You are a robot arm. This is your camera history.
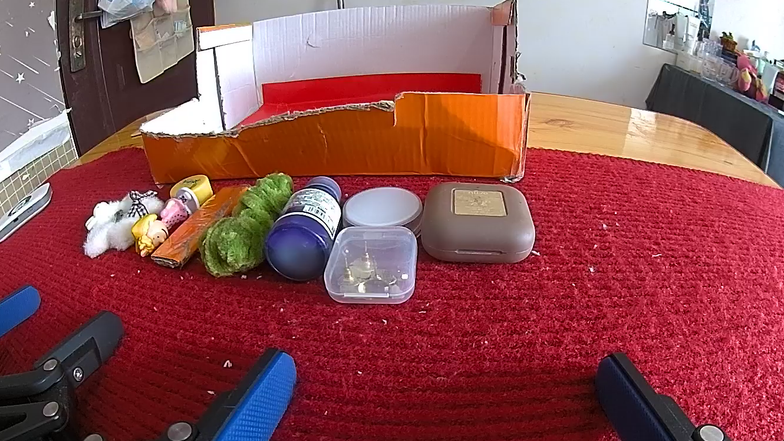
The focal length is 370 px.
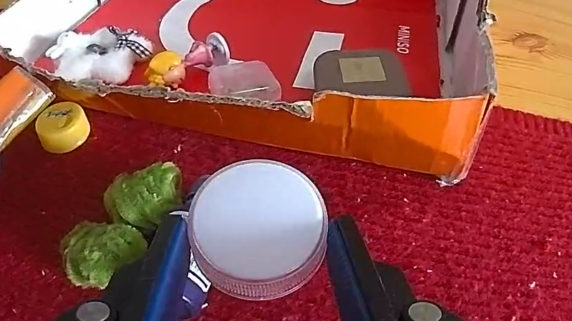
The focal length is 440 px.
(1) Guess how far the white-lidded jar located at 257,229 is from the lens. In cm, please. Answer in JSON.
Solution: {"result_cm": 11.4}
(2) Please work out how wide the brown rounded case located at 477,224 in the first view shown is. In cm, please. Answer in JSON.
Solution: {"result_cm": 4.7}
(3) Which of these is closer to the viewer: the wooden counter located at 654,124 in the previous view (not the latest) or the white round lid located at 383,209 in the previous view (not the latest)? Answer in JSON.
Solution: {"result": "white round lid"}
